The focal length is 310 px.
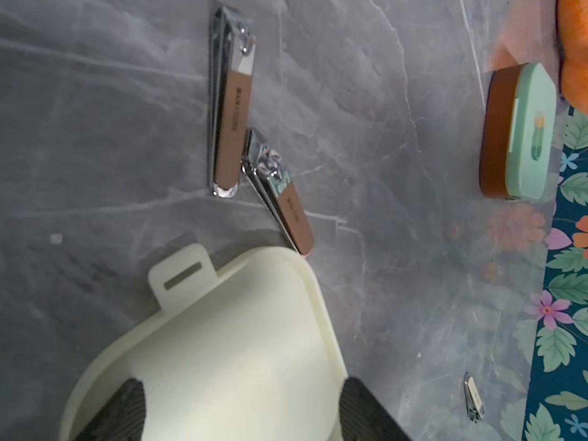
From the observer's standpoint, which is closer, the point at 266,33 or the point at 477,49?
the point at 266,33

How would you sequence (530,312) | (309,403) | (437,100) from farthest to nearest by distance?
(530,312) > (437,100) > (309,403)

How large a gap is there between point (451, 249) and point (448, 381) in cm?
11.7

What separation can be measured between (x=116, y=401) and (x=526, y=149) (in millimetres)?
350

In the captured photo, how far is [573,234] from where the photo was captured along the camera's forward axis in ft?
2.05

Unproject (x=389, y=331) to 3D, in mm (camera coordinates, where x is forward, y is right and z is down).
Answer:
(215, 60, 68)

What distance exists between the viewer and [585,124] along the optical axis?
0.62 metres

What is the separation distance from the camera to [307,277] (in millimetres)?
146

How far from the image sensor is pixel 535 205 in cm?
48.4

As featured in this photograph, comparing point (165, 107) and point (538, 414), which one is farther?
point (538, 414)

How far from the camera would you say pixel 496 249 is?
1.221ft

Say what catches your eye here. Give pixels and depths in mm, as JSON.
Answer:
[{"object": "small loose clipper", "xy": [474, 397], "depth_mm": 351}, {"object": "mint case", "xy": [525, 131], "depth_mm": 295}, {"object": "lid", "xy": [227, 346], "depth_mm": 118}]

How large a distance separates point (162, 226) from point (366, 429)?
7.8 centimetres

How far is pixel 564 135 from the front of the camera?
1.961 ft

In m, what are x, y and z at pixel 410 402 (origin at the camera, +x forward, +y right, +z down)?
(0.249, 0.085, 0.129)

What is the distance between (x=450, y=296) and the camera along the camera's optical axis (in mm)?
288

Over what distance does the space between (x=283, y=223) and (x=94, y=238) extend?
0.235 feet

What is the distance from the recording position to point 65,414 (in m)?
0.08
